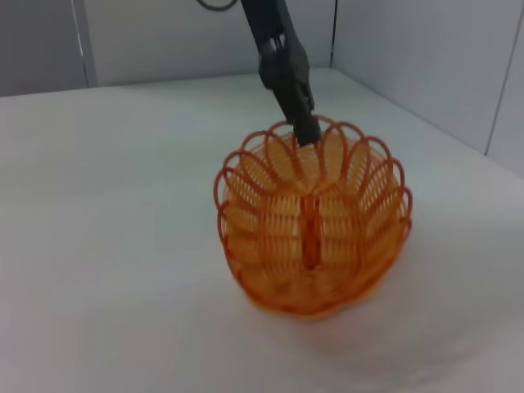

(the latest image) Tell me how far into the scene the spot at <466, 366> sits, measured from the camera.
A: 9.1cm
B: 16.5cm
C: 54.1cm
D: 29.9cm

D

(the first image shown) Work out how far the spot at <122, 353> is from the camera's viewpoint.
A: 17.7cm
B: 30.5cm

B

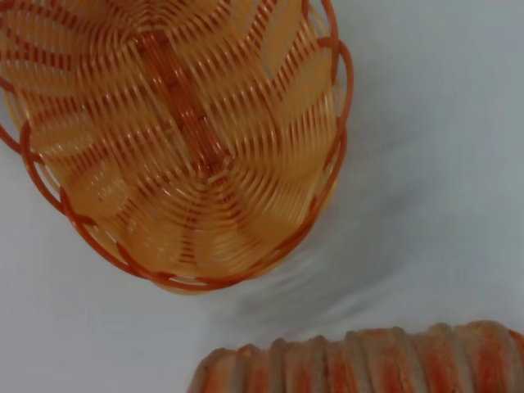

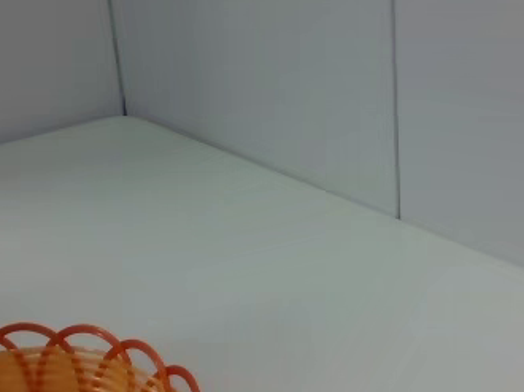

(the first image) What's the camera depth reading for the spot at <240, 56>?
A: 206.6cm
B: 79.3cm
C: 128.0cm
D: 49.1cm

B

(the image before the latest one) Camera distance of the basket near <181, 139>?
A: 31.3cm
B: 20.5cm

B

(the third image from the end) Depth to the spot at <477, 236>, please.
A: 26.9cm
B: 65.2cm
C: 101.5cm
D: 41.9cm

D

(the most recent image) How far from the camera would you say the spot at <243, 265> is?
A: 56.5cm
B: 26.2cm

A

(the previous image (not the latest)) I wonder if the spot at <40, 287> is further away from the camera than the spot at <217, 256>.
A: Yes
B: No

A

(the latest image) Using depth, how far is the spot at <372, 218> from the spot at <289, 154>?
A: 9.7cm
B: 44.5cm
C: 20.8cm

A

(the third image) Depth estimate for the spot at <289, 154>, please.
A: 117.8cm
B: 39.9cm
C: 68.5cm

C

